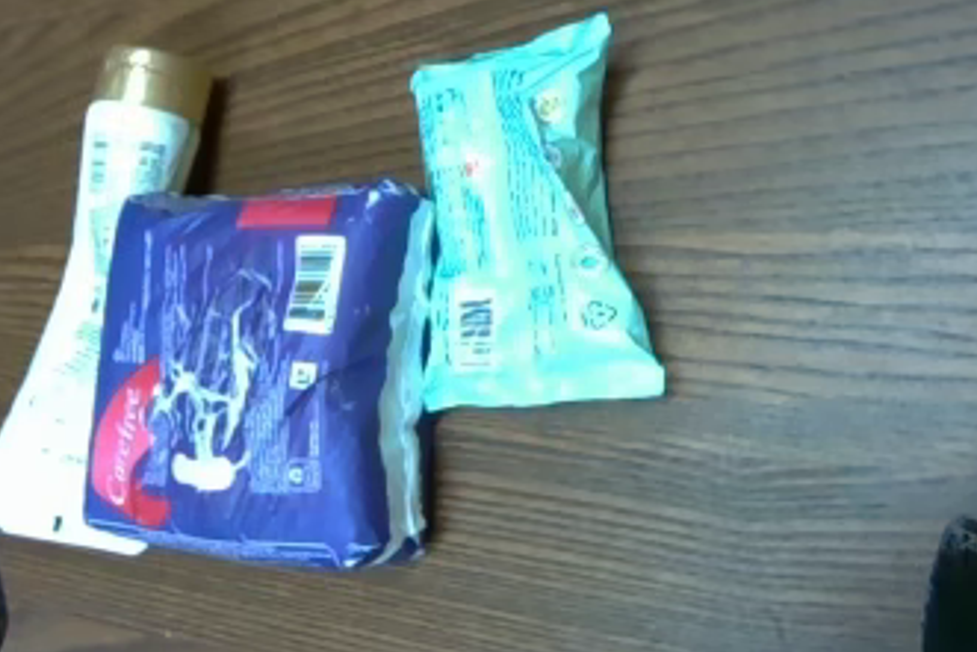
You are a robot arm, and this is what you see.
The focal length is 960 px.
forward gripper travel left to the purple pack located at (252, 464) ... 181 millimeters
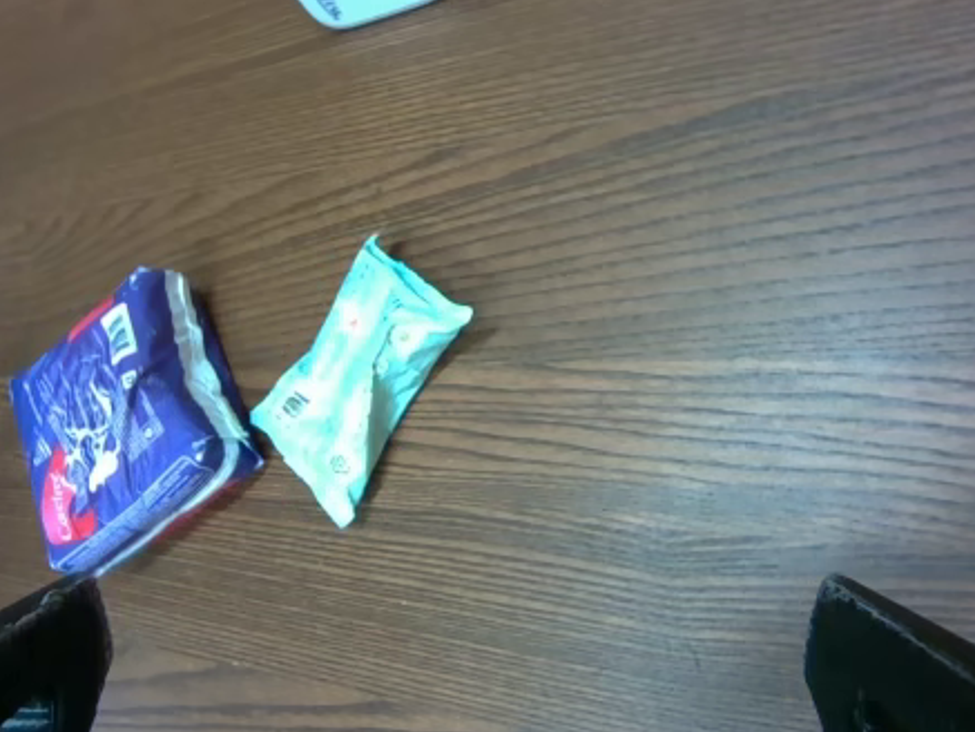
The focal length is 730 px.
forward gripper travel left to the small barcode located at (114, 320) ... 294 millimeters
